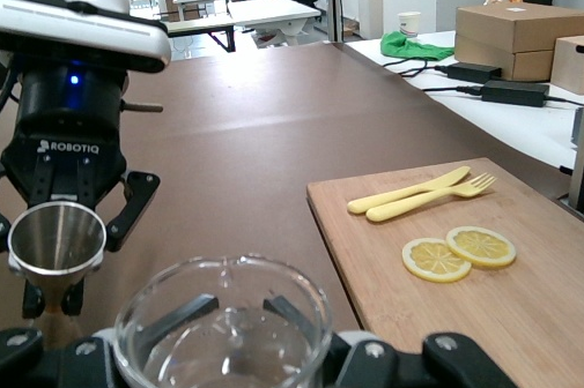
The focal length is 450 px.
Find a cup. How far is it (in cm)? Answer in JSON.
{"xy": [224, 337], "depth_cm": 13.2}
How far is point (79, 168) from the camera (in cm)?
28.4
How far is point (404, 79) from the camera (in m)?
1.033
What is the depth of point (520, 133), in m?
0.685
